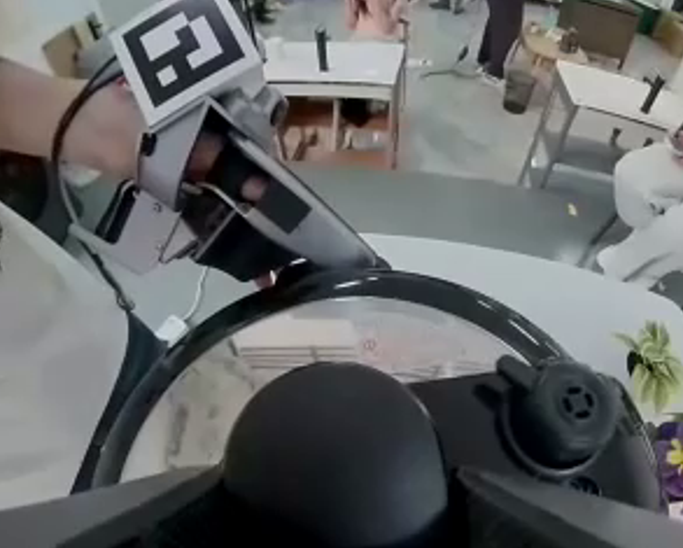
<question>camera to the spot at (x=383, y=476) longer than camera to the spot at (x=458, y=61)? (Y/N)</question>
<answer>N</answer>
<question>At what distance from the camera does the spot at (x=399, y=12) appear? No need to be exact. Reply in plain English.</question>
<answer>Its depth is about 2.1 metres.</answer>
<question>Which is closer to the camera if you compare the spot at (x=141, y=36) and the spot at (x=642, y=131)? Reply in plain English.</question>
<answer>The spot at (x=141, y=36) sits closer.</answer>
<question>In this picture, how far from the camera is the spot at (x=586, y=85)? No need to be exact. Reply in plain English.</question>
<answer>I'd say 1.3 metres.</answer>
